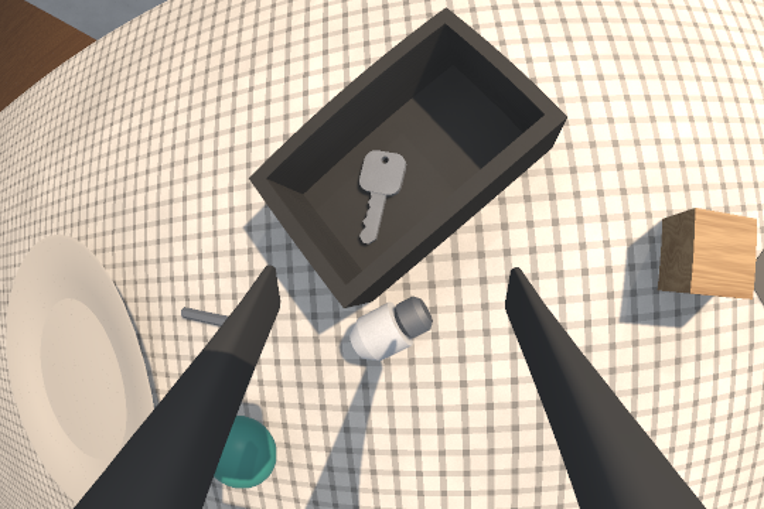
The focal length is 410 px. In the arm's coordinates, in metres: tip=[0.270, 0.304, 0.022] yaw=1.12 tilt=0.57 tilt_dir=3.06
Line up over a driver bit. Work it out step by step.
Driver bit: pixel (203, 316)
Where the gripper would land: (436, 280)
Offset right in the picture ≈ -0.137 m
Offset up in the picture ≈ -0.024 m
Picture right, in the arm's axes = (cos(yaw), sin(yaw)) = (cos(1.12), sin(1.12)) = (0.436, 0.900)
Picture up, in the arm's axes = (-sin(yaw), cos(yaw)) = (-0.900, 0.436)
Move = offset right · picture right + offset up · picture up = -0.137 · (0.436, 0.900) + (-0.024) · (-0.900, 0.436) = (-0.038, -0.134) m
Target = tip + move = (0.270, 0.304) + (-0.038, -0.134) = (0.232, 0.170) m
Length of the move = √((-0.038)² + (-0.134)²) = 0.139 m
Lined up before the move (within 0.02 m)? 0.139 ≥ 0.02, so no
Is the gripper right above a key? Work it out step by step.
Key: pixel (379, 187)
Where the gripper would land: (436, 280)
Offset right in the picture ≈ -0.028 m
Offset up in the picture ≈ 0.046 m
Picture right, in the arm's axes = (cos(yaw), sin(yaw)) = (cos(1.12), sin(1.12)) = (0.436, 0.900)
Picture up, in the arm's axes = (-sin(yaw), cos(yaw)) = (-0.900, 0.436)
Move = offset right · picture right + offset up · picture up = -0.028 · (0.436, 0.900) + 0.046 · (-0.900, 0.436) = (-0.054, -0.005) m
Target = tip + move = (0.270, 0.304) + (-0.054, -0.005) = (0.216, 0.299) m
Length of the move = √((-0.054)² + (-0.005)²) = 0.054 m
Lined up (within 0.02 m)? 0.054 ≥ 0.02, so no
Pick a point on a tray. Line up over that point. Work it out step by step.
Tray: pixel (440, 142)
Where the gripper would land: (436, 280)
Offset right in the picture ≈ 0.003 m
Offset up in the picture ≈ 0.070 m
Picture right, in the arm's axes = (cos(yaw), sin(yaw)) = (cos(1.12), sin(1.12)) = (0.436, 0.900)
Picture up, in the arm's axes = (-sin(yaw), cos(yaw)) = (-0.900, 0.436)
Move = offset right · picture right + offset up · picture up = 0.003 · (0.436, 0.900) + 0.070 · (-0.900, 0.436) = (-0.062, 0.033) m
Target = tip + move = (0.270, 0.304) + (-0.062, 0.033) = (0.208, 0.337) m
Length of the move = √((-0.062)² + 0.033²) = 0.070 m
Lined up before the move (within 0.02 m)? 0.070 ≥ 0.02, so no
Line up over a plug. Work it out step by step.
Plug: pixel (389, 328)
Where the gripper would land: (436, 280)
Offset right in the picture ≈ -0.018 m
Offset up in the picture ≈ -0.022 m
Picture right, in the arm's axes = (cos(yaw), sin(yaw)) = (cos(1.12), sin(1.12)) = (0.436, 0.900)
Picture up, in the arm's axes = (-sin(yaw), cos(yaw)) = (-0.900, 0.436)
Move = offset right · picture right + offset up · picture up = -0.018 · (0.436, 0.900) + (-0.022) · (-0.900, 0.436) = (0.012, -0.026) m
Target = tip + move = (0.270, 0.304) + (0.012, -0.026) = (0.282, 0.278) m
Length of the move = √(0.012² + (-0.026)²) = 0.029 m
Lined up before the move (within 0.02 m)? 0.029 ≥ 0.02, so no
